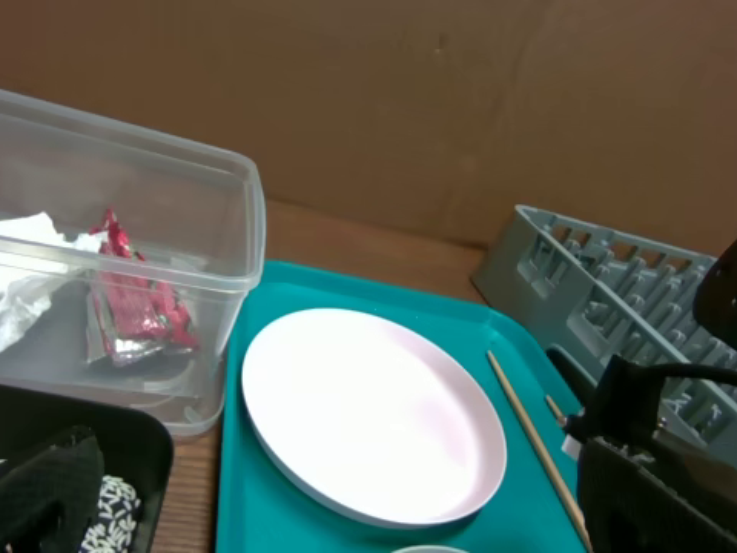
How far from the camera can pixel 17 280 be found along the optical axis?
0.767ft

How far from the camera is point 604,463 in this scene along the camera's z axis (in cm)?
8.9

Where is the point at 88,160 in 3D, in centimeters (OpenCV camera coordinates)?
(-21.1, -8.7, 36.4)

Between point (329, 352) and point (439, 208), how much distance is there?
0.346 meters

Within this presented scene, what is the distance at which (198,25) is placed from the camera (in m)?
0.496

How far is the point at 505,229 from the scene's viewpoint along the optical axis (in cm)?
58.9

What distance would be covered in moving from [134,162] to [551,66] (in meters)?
0.485

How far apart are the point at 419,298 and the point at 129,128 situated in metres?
0.297

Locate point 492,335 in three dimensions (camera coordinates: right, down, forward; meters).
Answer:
(0.123, 0.059, 0.507)

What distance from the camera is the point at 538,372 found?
0.473m

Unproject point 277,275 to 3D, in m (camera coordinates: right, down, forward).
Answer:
(-0.083, -0.001, 0.448)

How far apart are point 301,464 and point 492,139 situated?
0.485 metres

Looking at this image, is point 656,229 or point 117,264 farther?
point 656,229

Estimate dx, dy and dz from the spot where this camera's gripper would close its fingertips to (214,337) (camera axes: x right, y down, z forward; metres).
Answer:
(-0.080, 0.000, 0.178)

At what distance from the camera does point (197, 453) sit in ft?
0.909

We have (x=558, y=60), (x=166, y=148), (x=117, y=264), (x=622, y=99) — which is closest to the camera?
(x=117, y=264)

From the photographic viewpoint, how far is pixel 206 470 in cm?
27.1

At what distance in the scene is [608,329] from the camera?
445 mm

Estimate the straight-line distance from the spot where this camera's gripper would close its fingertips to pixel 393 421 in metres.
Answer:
0.266

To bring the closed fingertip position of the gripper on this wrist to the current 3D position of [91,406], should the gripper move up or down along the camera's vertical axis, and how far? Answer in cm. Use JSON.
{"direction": "down", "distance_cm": 2.7}

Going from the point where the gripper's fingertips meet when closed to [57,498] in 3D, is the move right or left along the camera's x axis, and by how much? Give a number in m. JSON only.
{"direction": "left", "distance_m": 0.045}

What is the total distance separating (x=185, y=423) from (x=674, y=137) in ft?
2.356

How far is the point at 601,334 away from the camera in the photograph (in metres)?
0.448

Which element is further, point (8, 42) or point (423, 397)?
point (8, 42)

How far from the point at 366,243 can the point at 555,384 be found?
0.262m

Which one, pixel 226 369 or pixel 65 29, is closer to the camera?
pixel 226 369

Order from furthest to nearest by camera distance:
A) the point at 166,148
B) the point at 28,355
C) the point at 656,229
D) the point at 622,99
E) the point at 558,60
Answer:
the point at 656,229
the point at 622,99
the point at 558,60
the point at 166,148
the point at 28,355
